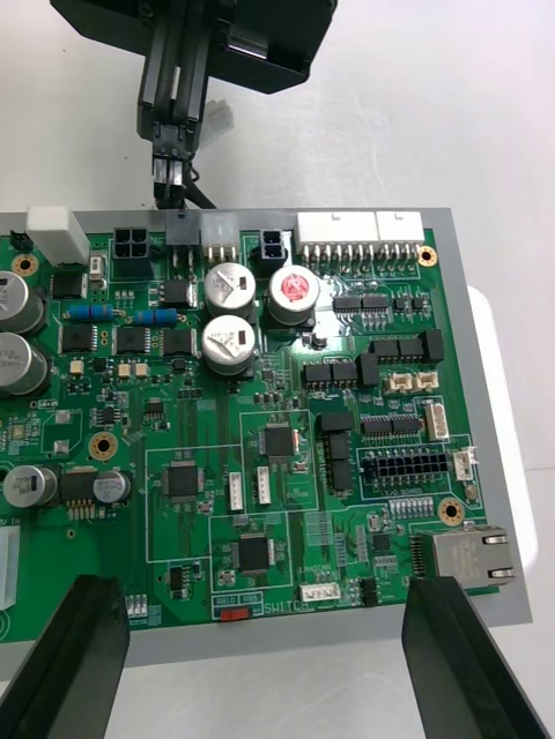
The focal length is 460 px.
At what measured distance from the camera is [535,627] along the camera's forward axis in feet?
0.984

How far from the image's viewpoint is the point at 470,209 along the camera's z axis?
385mm

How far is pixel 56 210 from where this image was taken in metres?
0.148

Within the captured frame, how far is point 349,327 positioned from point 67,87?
36.1cm

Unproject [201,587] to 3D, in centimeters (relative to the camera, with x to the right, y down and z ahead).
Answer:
(-2.2, 6.9, 14.4)

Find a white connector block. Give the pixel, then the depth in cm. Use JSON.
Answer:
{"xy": [360, 228], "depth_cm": 17.4}

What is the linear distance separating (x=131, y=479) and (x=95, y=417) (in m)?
0.025

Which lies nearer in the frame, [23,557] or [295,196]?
[23,557]

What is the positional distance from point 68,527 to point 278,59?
21.8 centimetres

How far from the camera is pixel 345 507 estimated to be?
0.155 meters

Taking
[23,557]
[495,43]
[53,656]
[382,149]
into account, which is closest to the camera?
[53,656]

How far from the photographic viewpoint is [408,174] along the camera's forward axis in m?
0.387

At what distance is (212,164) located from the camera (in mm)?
369

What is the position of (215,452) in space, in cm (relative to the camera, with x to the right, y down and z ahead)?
(-1.9, 2.8, 15.6)

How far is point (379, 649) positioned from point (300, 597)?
187mm

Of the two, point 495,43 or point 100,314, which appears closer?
point 100,314

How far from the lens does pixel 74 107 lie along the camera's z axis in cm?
37.1

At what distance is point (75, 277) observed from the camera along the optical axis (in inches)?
6.56

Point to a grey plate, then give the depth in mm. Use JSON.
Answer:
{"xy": [464, 290], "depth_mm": 182}
